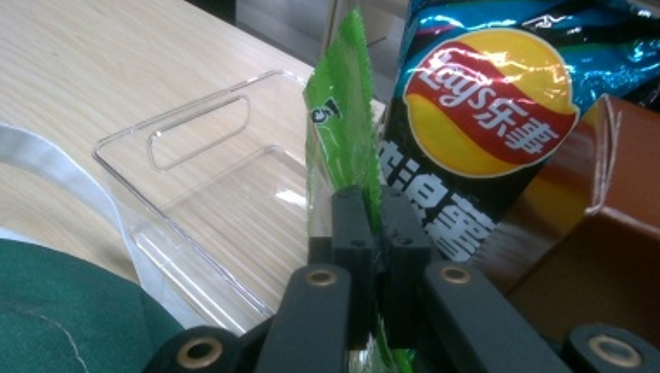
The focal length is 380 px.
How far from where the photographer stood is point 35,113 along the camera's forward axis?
327 millimetres

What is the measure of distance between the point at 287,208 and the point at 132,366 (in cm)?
19.9

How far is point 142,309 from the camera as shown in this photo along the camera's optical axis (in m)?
0.14

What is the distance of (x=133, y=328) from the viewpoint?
0.404 feet

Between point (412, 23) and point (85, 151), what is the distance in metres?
0.28

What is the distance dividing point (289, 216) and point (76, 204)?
6.02 inches

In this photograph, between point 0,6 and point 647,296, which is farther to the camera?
point 0,6

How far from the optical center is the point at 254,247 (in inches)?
10.63

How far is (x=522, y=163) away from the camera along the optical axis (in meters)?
0.14

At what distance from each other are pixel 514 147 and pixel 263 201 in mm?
206

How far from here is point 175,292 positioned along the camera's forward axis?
0.24m

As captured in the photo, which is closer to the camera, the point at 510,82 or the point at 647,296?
the point at 647,296

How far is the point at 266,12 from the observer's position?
204.3 centimetres

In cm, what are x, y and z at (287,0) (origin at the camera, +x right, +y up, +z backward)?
(-24.7, 108.3, -220.3)

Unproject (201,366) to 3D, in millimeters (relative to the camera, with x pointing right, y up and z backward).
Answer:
(-18, -25, -51)

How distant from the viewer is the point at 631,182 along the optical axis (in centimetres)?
6.1

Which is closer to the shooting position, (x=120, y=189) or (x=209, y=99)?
(x=120, y=189)

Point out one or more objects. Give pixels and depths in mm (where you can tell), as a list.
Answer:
- brown cardboard box [622, 218]: 56 mm
- thin flat green snack packet [346, 132]
